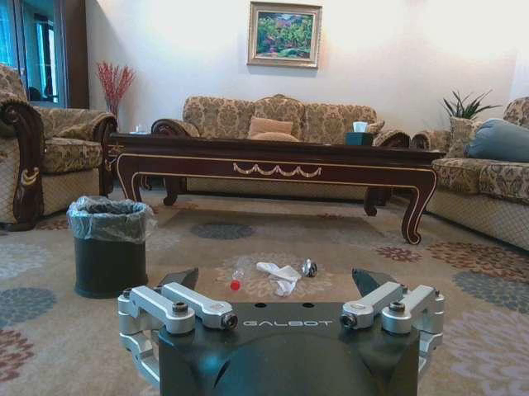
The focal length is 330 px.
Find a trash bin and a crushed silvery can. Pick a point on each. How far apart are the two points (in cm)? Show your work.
Trash bin: at (111, 230), depth ≈ 97.2 cm
Crushed silvery can: at (309, 268), depth ≈ 123.5 cm
Offset in the image plane ≈ 65.8 cm
Depth offset = 123.5 - 97.2 = 26.3 cm
Total distance = √(offset in the image plane² + depth offset²) = √(65.8² + 26.3²) = 70.9 cm
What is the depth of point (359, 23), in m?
3.566
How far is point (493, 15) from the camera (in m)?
3.534
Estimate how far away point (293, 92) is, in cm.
370.2
